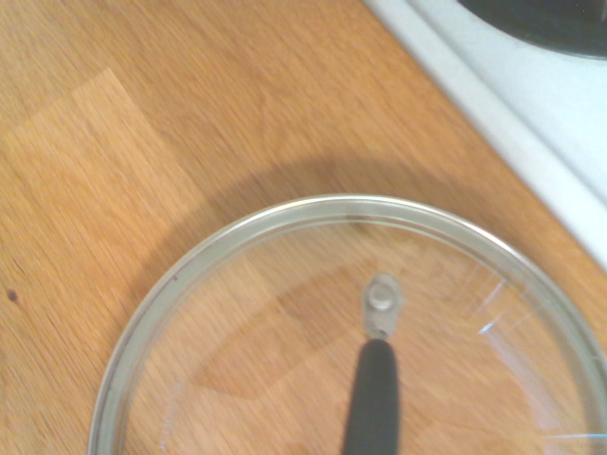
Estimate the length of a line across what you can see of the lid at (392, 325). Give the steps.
True size: about 16.1 cm
Opposite edges: (128, 325), (585, 325)
Size in pixels = 585 - 128 = 457 px
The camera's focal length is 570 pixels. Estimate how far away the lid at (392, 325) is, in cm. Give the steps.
Depth = focal length * true size / size in pixels = 570 * 16.1 / 457 = 20.1 cm
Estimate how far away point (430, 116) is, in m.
0.230
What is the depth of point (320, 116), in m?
0.232
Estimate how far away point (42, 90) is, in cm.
24.0
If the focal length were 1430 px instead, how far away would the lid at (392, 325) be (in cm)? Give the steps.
Depth = focal length * true size / size in pixels = 1430 * 16.1 / 457 = 50.4 cm
